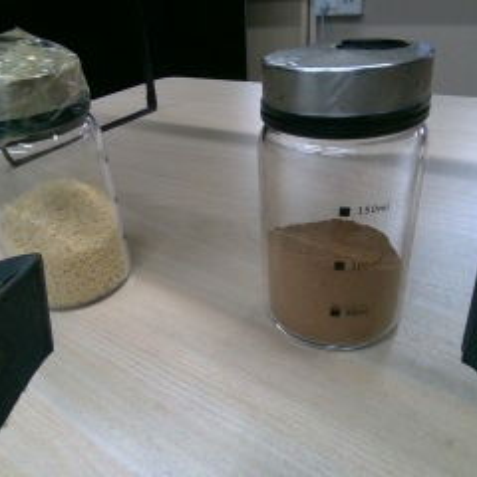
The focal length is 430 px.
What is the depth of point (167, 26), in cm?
119.6
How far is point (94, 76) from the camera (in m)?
1.148
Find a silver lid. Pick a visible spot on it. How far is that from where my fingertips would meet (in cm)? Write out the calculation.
Where the fingertips would meet: at (247, 271), depth ≈ 11.2 cm
Silver lid: at (356, 76), depth ≈ 12.0 cm
Ahead = object depth − fingertip depth = 12.0 − 11.2 = 0.8 cm
Right of the fingertips ≈ 3.1 cm
Down from the fingertips ≈ -5.4 cm
Straight-line distance = √(ahead² + right² + down²) = √(0.8² + 3.1² + (-5.4)²) = 6.3 cm
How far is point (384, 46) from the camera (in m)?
0.143
